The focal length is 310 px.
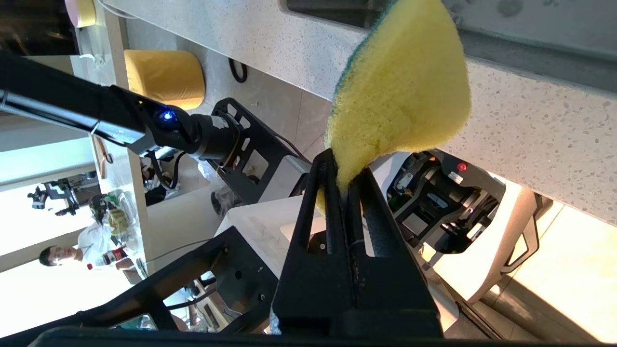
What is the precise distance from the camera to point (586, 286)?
1.031 metres

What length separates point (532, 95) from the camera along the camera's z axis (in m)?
0.279

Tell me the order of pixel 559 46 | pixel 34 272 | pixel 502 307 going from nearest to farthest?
pixel 559 46, pixel 502 307, pixel 34 272

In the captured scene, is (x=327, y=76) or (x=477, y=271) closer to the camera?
(x=327, y=76)

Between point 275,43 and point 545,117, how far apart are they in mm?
374

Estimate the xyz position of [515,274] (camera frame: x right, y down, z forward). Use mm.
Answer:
(787, 376, 1167)

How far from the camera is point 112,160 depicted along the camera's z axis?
147.0cm

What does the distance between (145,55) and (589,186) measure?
7.866 ft

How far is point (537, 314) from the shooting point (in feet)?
3.733

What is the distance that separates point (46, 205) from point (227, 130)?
189.71 inches

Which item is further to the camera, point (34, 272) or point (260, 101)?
point (34, 272)

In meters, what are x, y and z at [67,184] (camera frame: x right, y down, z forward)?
(-3.132, 0.107, 3.992)

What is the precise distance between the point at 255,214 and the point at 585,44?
1.545 ft

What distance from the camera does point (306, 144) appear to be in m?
1.748

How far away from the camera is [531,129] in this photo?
0.288 m

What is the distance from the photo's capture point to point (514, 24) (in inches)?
17.32

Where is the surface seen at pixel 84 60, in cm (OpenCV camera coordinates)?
(-93.4, -48.3, 128.1)

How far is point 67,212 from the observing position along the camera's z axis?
4.173 m

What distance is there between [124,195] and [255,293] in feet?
4.759

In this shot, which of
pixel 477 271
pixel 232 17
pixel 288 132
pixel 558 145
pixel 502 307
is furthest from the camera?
pixel 288 132

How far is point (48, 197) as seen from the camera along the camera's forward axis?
4.084 m

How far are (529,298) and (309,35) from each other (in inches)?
50.10

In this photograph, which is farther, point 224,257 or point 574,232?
point 574,232
